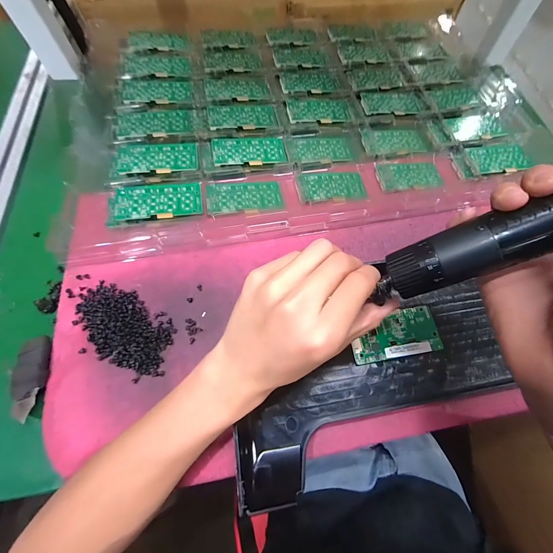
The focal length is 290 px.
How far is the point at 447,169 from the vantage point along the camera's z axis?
40.6 cm

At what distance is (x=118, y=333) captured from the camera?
30.9 cm

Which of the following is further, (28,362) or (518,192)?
(28,362)

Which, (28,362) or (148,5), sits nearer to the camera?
(28,362)

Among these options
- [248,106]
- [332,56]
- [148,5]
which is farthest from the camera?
[148,5]

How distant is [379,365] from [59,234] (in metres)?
0.391

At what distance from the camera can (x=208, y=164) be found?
0.391 metres

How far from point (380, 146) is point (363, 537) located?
1.642 feet

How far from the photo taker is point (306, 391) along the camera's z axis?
29.2cm

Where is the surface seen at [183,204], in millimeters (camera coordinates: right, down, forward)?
(-109, -88, 358)

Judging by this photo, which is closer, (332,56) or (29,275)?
(29,275)

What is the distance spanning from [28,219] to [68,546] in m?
0.357

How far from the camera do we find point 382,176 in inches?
15.30

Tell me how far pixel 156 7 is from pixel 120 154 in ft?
2.095

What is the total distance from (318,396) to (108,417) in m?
0.194

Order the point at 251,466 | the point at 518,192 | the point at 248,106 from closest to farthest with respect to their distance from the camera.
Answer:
the point at 518,192 → the point at 251,466 → the point at 248,106

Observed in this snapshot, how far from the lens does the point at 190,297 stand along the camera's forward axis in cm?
33.3

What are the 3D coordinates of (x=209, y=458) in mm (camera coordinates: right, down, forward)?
(-59, 162, 275)

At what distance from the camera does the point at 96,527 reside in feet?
0.727

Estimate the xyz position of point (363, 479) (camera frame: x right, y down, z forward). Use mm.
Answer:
(122, 279, 408)

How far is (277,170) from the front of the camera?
1.284ft

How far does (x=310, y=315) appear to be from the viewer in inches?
6.50

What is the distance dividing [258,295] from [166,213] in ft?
0.719
